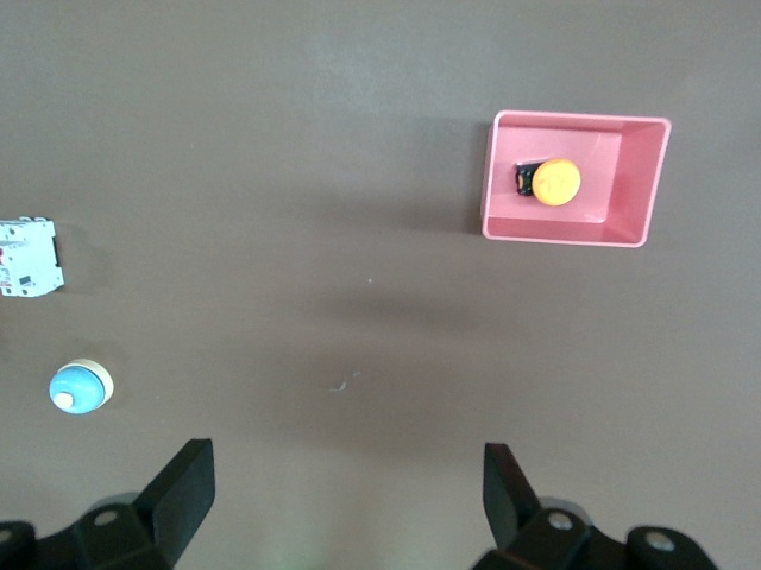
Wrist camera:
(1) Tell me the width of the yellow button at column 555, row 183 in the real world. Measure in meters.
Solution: 0.038 m
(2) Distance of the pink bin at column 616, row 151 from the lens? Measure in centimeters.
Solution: 44.7 cm
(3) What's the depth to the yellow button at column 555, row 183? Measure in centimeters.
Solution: 38.2 cm
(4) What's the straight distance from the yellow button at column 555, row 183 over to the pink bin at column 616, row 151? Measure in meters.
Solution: 0.117 m
